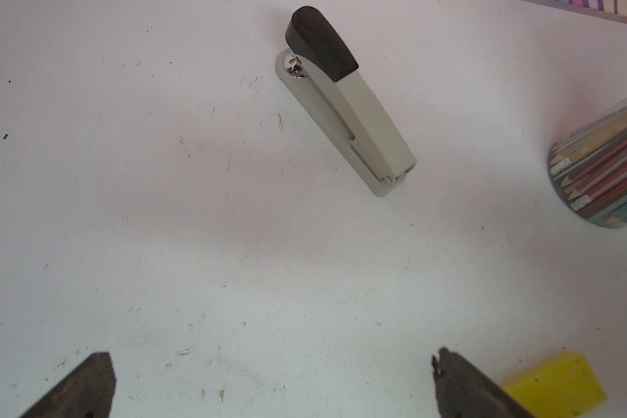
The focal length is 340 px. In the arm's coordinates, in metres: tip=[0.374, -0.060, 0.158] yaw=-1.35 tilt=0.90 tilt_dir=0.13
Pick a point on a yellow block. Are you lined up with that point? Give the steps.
Yellow block: pixel (553, 389)
Where the gripper would land if it went straight down: (248, 358)
Gap right in the picture: about 0.201 m
Gap up in the picture: about -0.019 m
Picture right, in the arm's axes = (cos(yaw), sin(yaw)) = (cos(-1.35), sin(-1.35)) = (0.219, -0.976)
Picture up, in the arm's axes = (-sin(yaw), cos(yaw)) = (0.976, 0.219)
Move = gap right * picture right + gap up * picture up = 0.201 * (0.219, -0.976) + (-0.019) * (0.976, 0.219) = (0.025, -0.200) m
New position = tip + move = (0.374, -0.060) + (0.025, -0.200) = (0.399, -0.260) m
Distance to move = sqrt(0.025^2 + (-0.200)^2) = 0.202 m
Lined up (within 0.02 m)? 0.202 >= 0.02, so no
